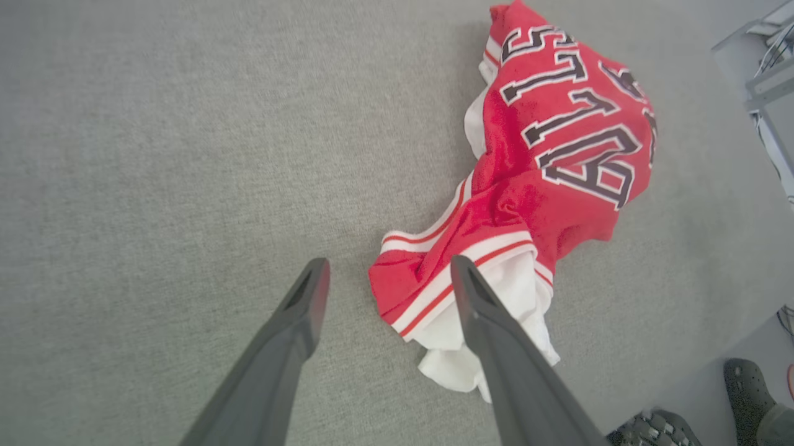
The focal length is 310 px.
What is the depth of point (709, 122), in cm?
39.8
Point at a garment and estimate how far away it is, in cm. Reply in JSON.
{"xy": [557, 155], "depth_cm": 19.1}
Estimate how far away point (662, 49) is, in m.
0.420
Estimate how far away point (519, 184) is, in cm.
19.3
